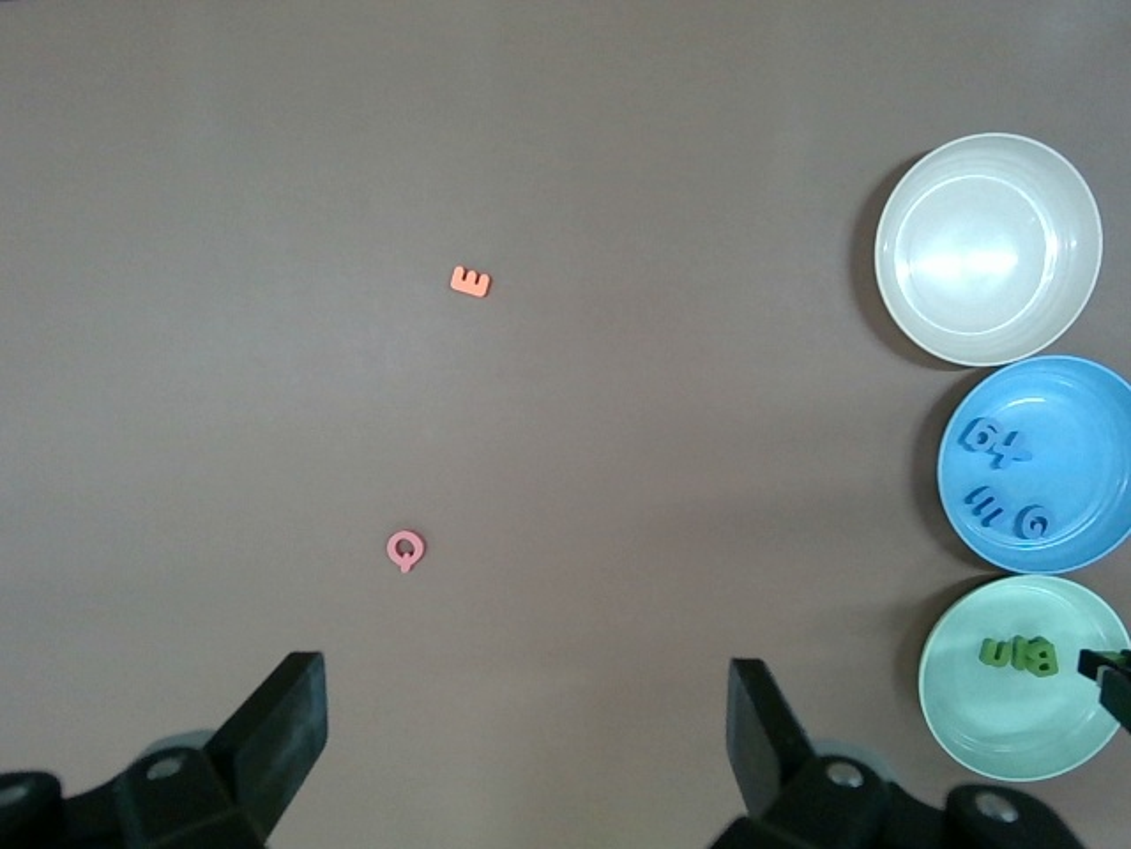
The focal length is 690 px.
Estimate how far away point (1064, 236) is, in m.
0.601
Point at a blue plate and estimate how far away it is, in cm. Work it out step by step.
Pixel: (1034, 451)
Opposite edges: (1034, 358), (1034, 572)
Size in pixels = 572 − 358 = 214 px
Actual size ≈ 19.6 cm
Depth = focal length × actual size ÷ size in pixels = 690 × 19.6 ÷ 214 = 63.2 cm
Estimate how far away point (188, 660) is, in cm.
64.9
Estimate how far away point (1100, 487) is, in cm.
62.5
